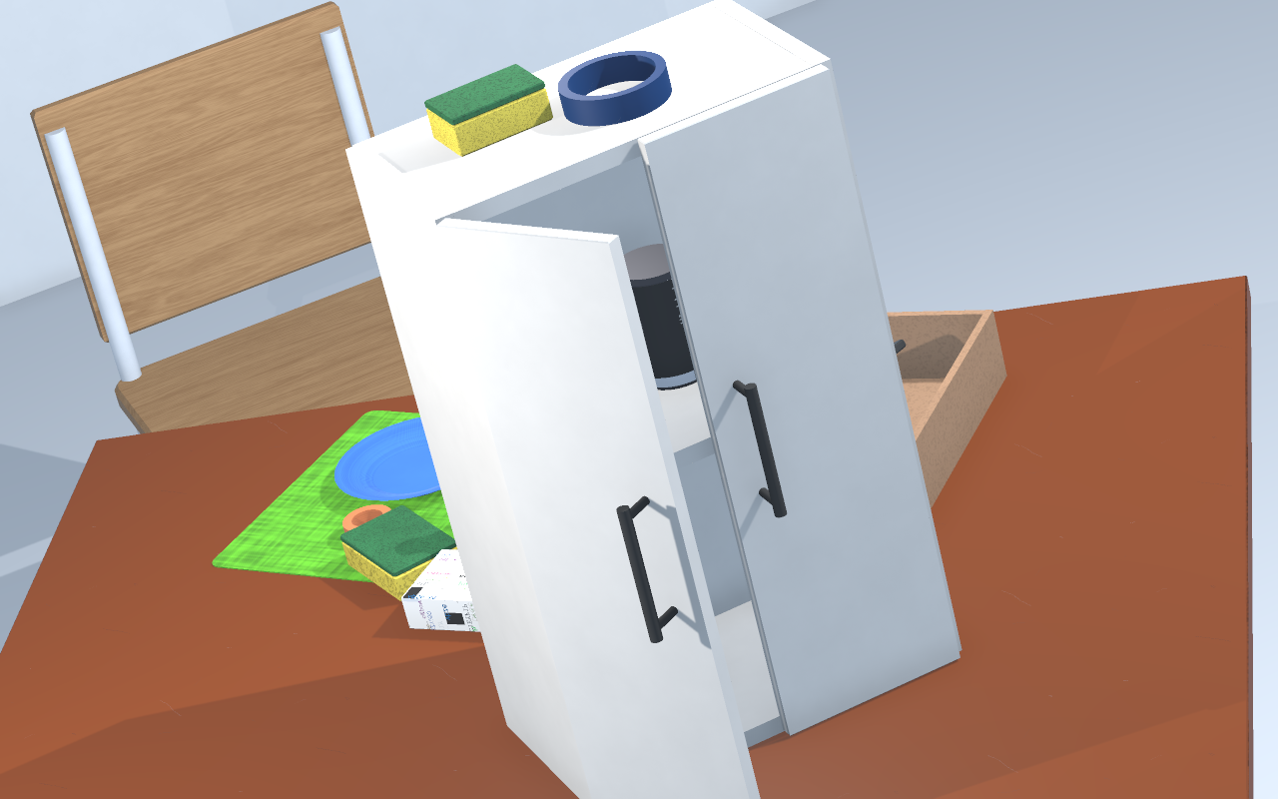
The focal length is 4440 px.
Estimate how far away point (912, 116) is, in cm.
707.4
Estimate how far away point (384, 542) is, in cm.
430.7
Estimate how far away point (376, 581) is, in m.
4.302
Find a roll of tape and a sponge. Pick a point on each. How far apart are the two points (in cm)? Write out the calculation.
Roll of tape: pixel (620, 101), depth ≈ 367.1 cm
Sponge: pixel (394, 548), depth ≈ 429.2 cm
Gap in the image plane ≈ 44.9 cm
Depth gap = 429.2 - 367.1 = 62.1 cm
Total distance = √(gap in the image plane² + depth gap²) = √(44.9² + 62.1²) = 76.6 cm
